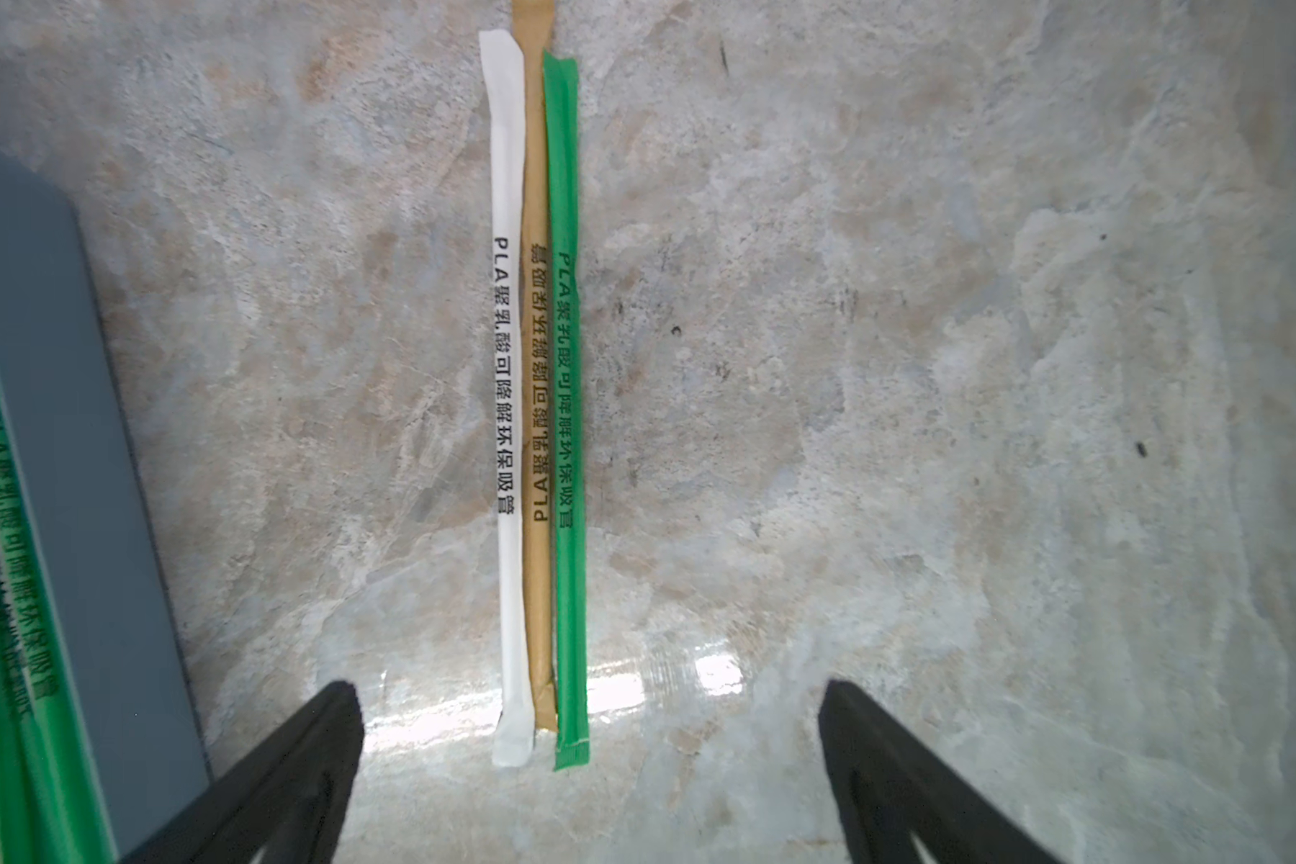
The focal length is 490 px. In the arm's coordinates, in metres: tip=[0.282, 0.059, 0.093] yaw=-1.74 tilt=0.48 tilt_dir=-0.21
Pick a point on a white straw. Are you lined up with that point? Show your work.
White straw: pixel (502, 61)
Where the gripper would land: (608, 584)
Gap right in the picture ≈ -0.038 m
Gap up in the picture ≈ 0.176 m
Picture right, in the arm's axes = (cos(yaw), sin(yaw)) = (cos(-1.74), sin(-1.74)) = (-0.168, -0.986)
Picture up, in the arm's axes = (-sin(yaw), cos(yaw)) = (0.986, -0.168)
Move = gap right * picture right + gap up * picture up = -0.038 * (-0.168, -0.986) + 0.176 * (0.986, -0.168) = (0.180, 0.008) m
Target = tip + move = (0.282, 0.059) + (0.180, 0.008) = (0.462, 0.067) m
Distance to move = sqrt(0.180^2 + 0.008^2) = 0.180 m
Lined up (within 0.02 m)? 0.180 >= 0.02, so no
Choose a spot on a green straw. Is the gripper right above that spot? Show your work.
Green straw: pixel (560, 70)
Where the gripper would land: (608, 584)
Gap right in the picture ≈ -0.017 m
Gap up in the picture ≈ 0.174 m
Picture right, in the arm's axes = (cos(yaw), sin(yaw)) = (cos(-1.74), sin(-1.74)) = (-0.168, -0.986)
Picture up, in the arm's axes = (-sin(yaw), cos(yaw)) = (0.986, -0.168)
Move = gap right * picture right + gap up * picture up = -0.017 * (-0.168, -0.986) + 0.174 * (0.986, -0.168) = (0.174, -0.012) m
Target = tip + move = (0.282, 0.059) + (0.174, -0.012) = (0.456, 0.047) m
Distance to move = sqrt(0.174^2 + (-0.012)^2) = 0.174 m
Lined up (within 0.02 m)? 0.174 >= 0.02, so no
